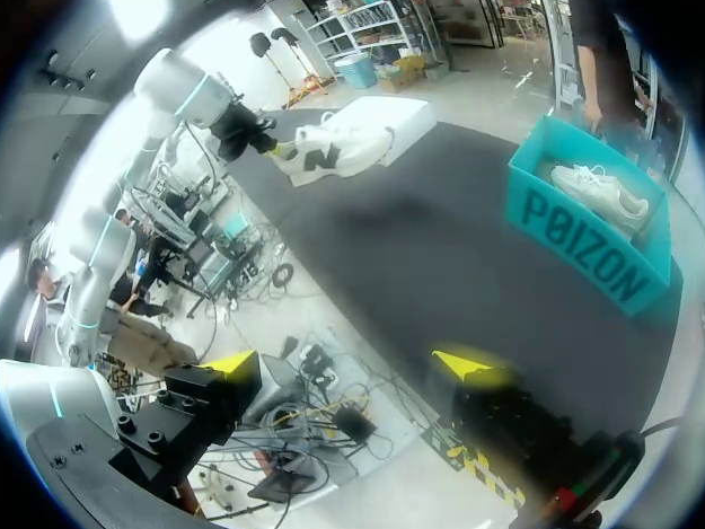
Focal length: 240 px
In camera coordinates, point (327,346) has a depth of 1.203 meters.
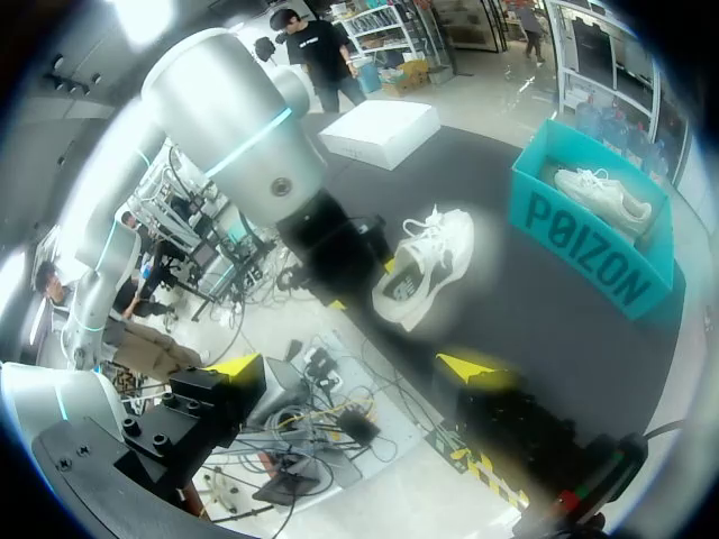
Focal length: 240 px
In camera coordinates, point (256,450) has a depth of 0.714 meters.
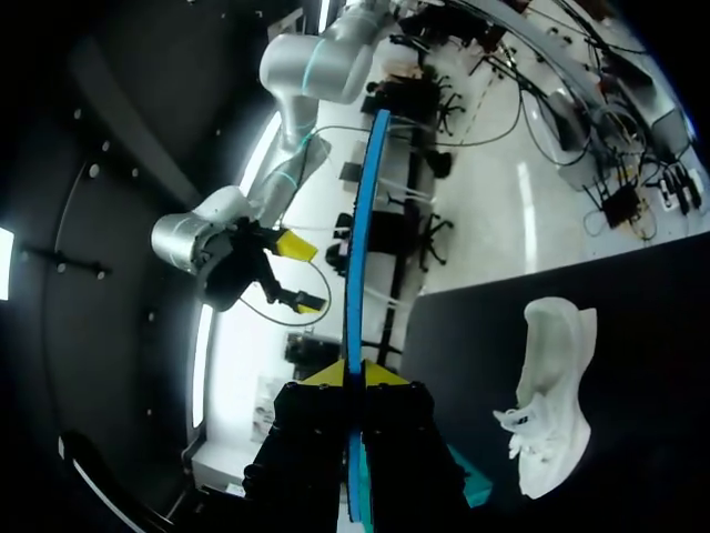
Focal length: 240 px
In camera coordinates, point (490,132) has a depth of 1.605 meters.
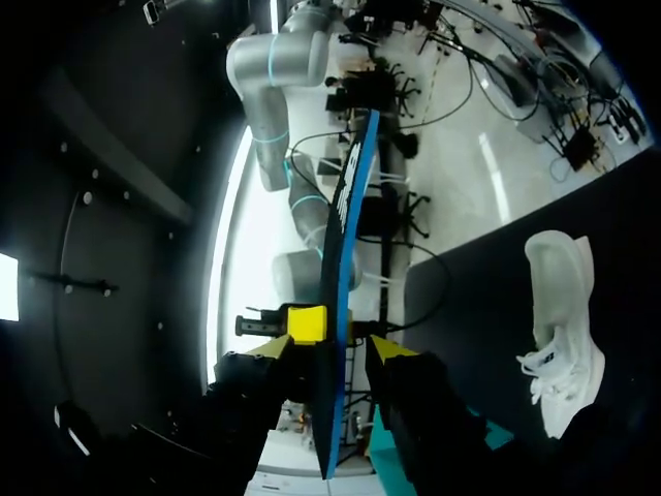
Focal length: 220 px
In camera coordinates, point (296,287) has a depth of 0.374 meters.
